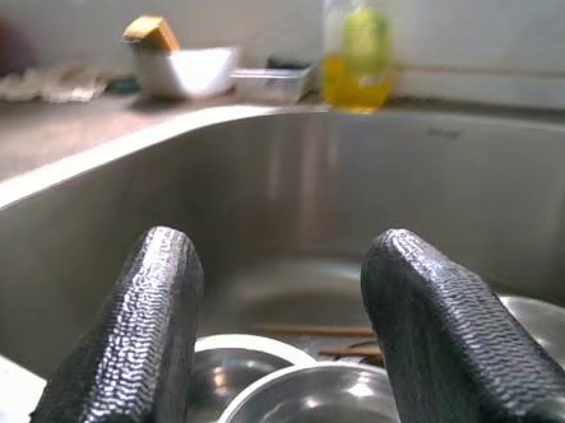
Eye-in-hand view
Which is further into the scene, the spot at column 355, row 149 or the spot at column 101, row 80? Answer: the spot at column 101, row 80
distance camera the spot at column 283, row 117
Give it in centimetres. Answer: approximately 54.6 cm
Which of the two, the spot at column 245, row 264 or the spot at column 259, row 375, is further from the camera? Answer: the spot at column 245, row 264
